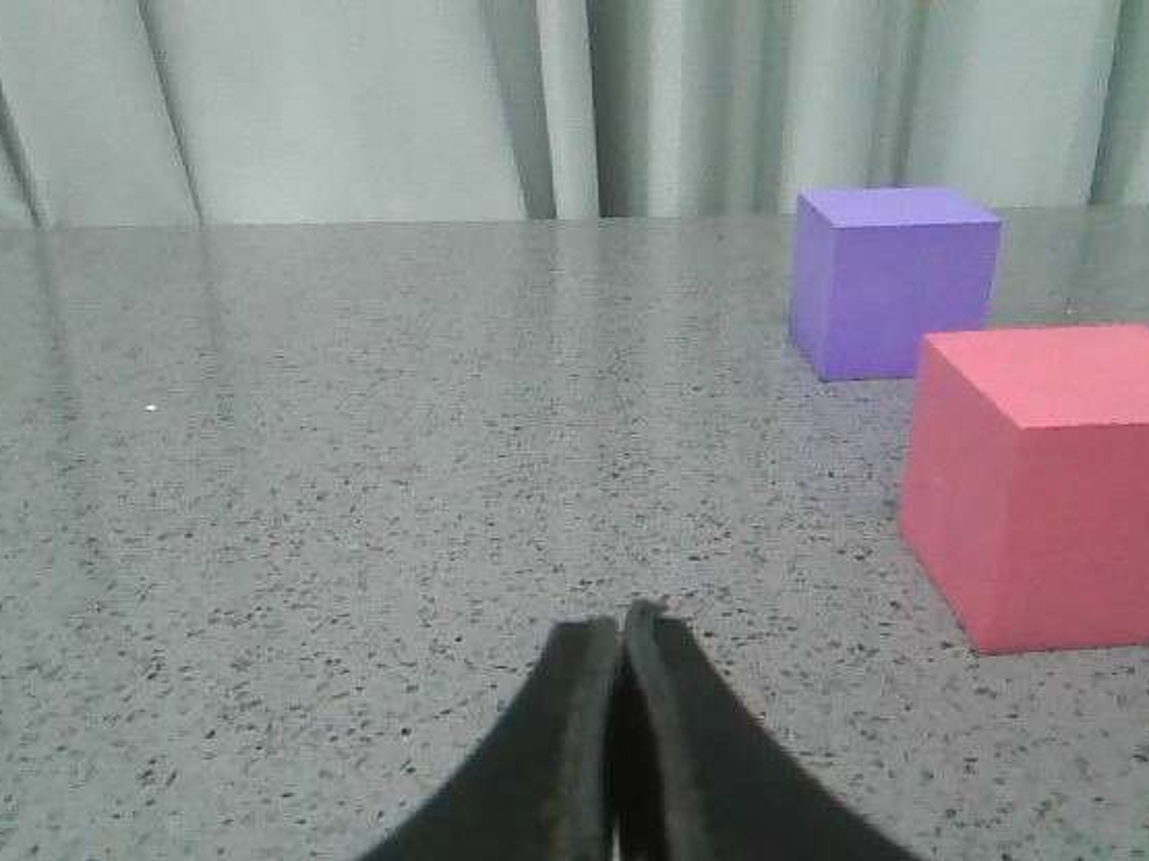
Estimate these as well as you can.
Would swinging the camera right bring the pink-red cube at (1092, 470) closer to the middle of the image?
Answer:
yes
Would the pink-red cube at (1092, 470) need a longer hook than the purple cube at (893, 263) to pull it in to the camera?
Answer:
no
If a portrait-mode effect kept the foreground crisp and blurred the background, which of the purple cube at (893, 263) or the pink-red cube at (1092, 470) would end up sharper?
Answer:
the pink-red cube
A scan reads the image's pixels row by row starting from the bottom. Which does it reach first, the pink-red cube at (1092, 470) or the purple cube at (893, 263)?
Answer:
the pink-red cube
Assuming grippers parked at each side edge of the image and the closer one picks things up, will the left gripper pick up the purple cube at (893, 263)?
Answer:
no
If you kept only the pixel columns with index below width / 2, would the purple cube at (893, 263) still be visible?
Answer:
no
